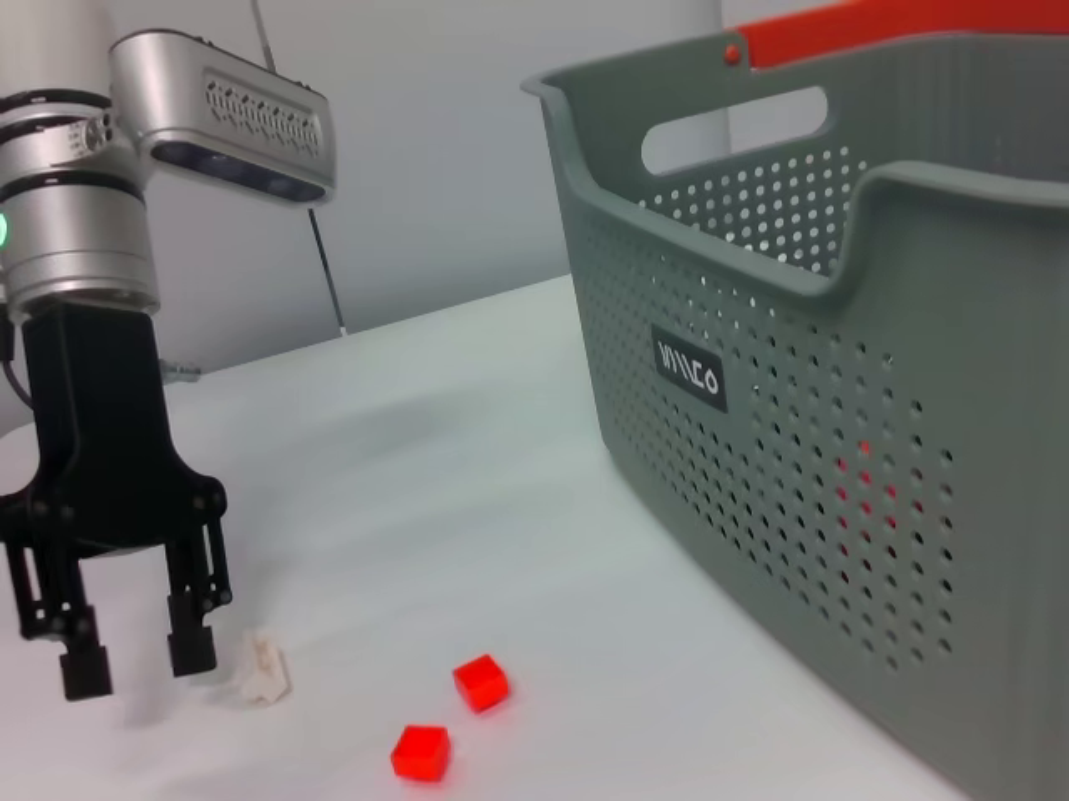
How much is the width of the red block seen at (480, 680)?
0.017 metres.

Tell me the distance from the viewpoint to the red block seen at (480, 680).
0.384 metres.

